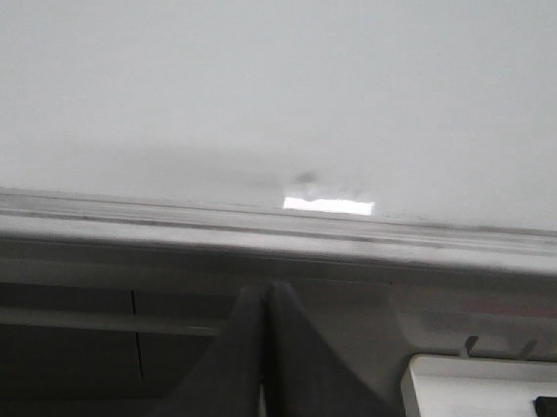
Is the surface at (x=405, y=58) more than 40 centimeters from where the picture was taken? no
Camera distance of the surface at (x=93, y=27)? 19.4 centimeters
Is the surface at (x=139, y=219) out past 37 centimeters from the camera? no
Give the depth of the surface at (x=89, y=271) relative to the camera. 20.3 centimeters
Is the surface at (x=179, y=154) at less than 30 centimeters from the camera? yes
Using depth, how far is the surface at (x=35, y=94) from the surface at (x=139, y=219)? 6.6 centimeters
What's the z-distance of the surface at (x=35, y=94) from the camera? 19.3 centimeters
